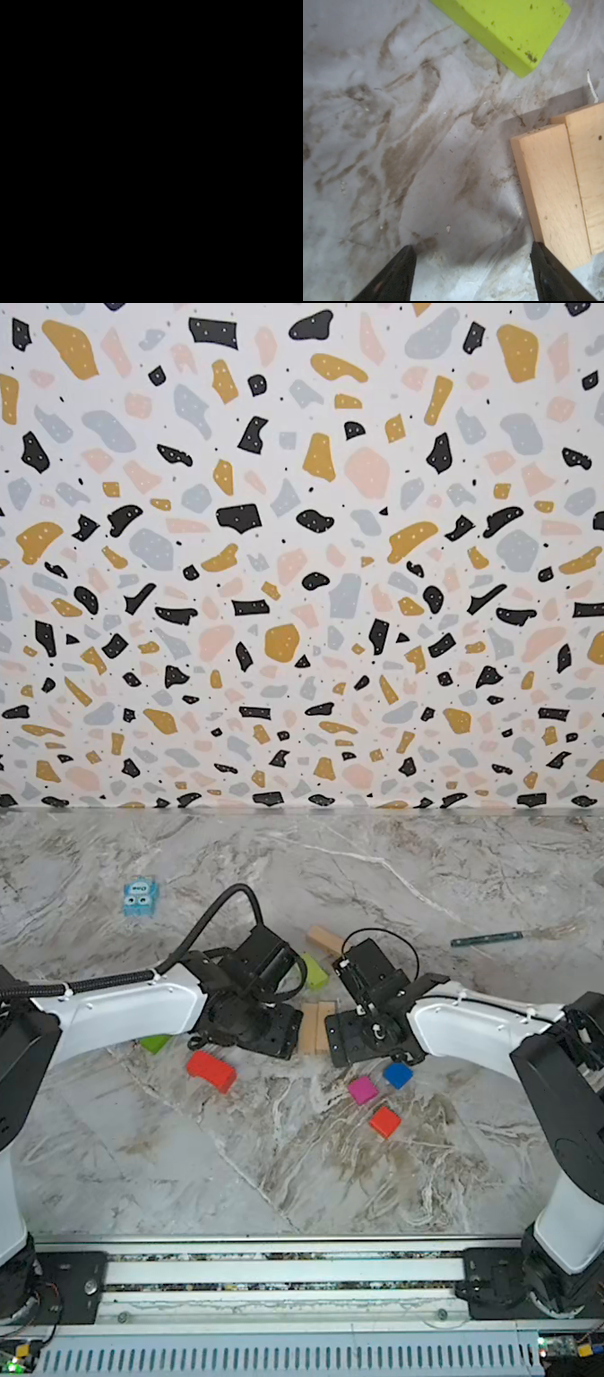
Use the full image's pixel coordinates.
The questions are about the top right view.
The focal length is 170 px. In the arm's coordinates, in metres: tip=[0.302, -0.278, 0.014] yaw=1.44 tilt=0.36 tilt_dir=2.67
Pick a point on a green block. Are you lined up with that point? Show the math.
Green block: pixel (504, 28)
Where the gripper would land: (470, 247)
Gap right in the image ≈ 0.013 m
Gap up in the image ≈ 0.105 m
Image right, in the arm's axes = (cos(yaw), sin(yaw)) = (cos(1.44), sin(1.44)) = (0.130, 0.991)
Image up, in the arm's axes = (-sin(yaw), cos(yaw)) = (-0.991, 0.130)
Move = gap right · image right + gap up · image up = 0.013 · (0.130, 0.991) + 0.105 · (-0.991, 0.130) = (-0.102, 0.027) m
Target = tip + move = (0.302, -0.278) + (-0.102, 0.027) = (0.200, -0.251) m
Length of the move = √((-0.102)² + 0.027²) = 0.106 m
Lined up (within 0.02 m)? 0.106 ≥ 0.02, so no
